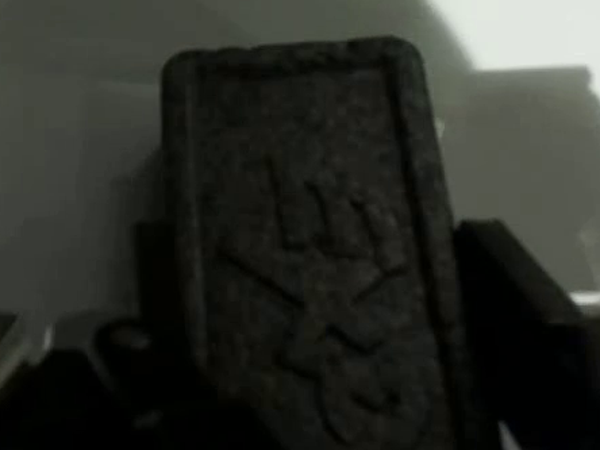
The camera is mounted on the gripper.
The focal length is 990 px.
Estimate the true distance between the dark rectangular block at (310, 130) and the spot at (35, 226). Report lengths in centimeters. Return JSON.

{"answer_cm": 6.3}

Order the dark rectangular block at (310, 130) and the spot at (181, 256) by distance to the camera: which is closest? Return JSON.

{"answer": "spot at (181, 256)"}

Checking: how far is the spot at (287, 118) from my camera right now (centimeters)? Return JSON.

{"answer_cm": 17.2}

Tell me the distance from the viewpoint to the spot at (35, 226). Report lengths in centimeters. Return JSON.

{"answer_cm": 19.7}

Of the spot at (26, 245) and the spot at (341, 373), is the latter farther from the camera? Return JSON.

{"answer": false}

